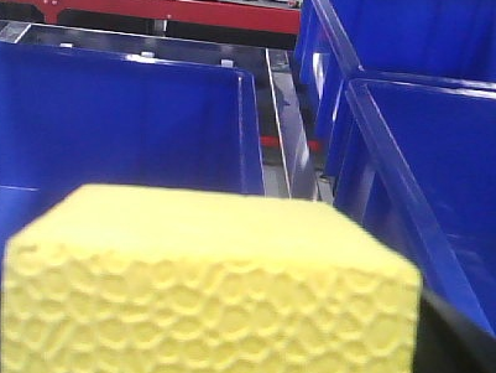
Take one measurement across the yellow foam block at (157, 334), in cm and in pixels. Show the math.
Actual span ≈ 5.7 cm
Endpoints: (3, 332), (413, 339)
Span in pixels = sqrt((413 - 3)^2 + (339 - 332)^2) = 410 px
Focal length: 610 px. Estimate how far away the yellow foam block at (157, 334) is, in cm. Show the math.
Depth = focal length * actual span / span in pixels = 610 * 5.7 / 410 = 8.5 cm
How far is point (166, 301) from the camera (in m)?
0.080
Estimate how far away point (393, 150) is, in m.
0.470
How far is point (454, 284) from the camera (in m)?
0.339
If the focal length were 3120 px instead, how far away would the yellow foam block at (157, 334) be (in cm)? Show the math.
Depth = focal length * actual span / span in pixels = 3120 * 5.7 / 410 = 43.4 cm
